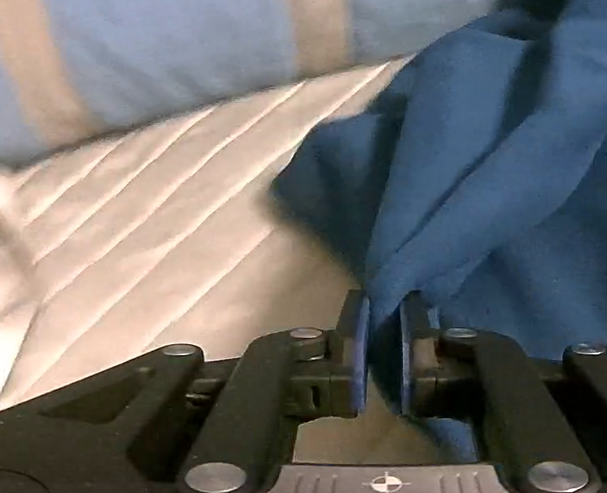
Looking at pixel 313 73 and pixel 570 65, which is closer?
pixel 570 65

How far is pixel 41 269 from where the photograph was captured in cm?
33.8

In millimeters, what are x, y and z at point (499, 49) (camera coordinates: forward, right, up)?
(243, 88, 89)

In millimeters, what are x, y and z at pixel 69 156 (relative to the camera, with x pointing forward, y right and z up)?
(415, -180, 63)

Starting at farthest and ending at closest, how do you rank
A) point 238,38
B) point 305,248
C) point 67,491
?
1. point 238,38
2. point 305,248
3. point 67,491

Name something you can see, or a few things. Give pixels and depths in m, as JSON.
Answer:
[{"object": "grey quilted bedcover", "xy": [94, 247], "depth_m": 0.341}]

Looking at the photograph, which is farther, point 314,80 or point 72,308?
point 314,80

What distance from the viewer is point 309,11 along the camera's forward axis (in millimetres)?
375

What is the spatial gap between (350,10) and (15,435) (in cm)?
37.0

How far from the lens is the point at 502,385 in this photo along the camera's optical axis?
7.9cm

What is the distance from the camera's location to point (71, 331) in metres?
0.297

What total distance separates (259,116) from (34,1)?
0.590 ft

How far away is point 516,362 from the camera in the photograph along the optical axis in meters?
0.087

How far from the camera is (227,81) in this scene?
409 mm

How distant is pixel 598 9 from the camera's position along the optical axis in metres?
0.246

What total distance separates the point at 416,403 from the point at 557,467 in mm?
48

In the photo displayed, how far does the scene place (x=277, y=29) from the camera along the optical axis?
0.383 meters

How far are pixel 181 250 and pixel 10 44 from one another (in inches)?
7.73
